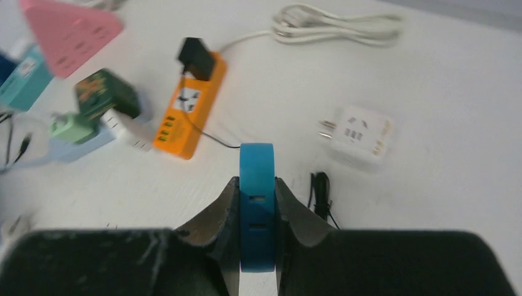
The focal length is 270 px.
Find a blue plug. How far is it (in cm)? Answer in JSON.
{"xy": [256, 163], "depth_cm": 12.5}
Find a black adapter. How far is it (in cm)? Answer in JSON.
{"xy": [196, 57], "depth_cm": 33.1}
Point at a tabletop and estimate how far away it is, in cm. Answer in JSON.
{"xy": [443, 204], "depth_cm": 29.1}
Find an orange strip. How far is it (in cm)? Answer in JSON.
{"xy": [187, 120], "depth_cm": 36.1}
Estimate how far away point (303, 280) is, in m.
0.061
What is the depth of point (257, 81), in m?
0.388
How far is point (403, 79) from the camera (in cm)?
33.9
